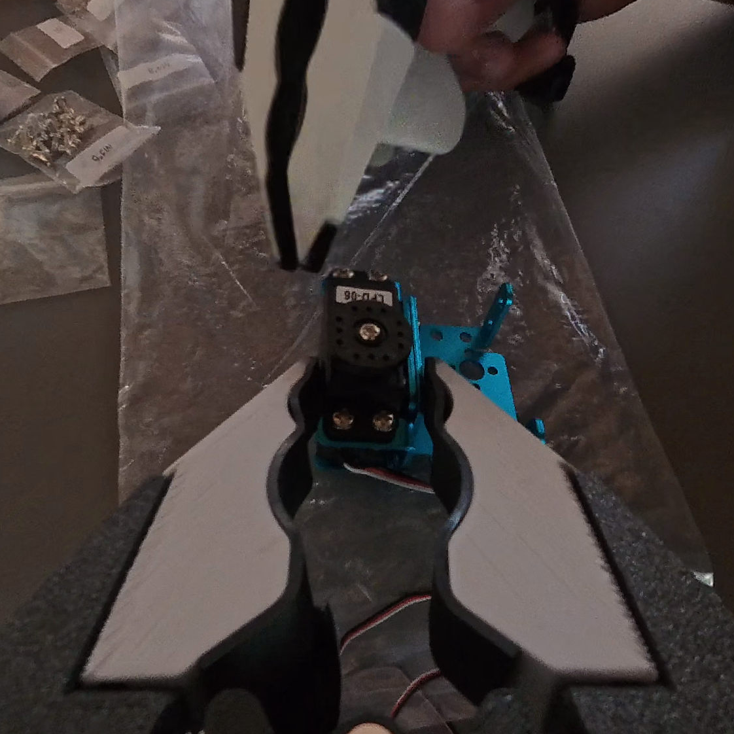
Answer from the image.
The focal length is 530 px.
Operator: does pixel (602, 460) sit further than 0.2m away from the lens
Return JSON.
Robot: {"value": false}
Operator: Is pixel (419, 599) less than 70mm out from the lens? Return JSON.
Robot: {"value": false}
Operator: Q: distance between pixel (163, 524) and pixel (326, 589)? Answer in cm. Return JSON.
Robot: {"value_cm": 8.2}
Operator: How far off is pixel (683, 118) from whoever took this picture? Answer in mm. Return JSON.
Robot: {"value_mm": 256}
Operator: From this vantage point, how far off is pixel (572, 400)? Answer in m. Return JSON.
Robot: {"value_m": 0.184}
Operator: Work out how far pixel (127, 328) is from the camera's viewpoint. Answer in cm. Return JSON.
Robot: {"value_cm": 18.6}
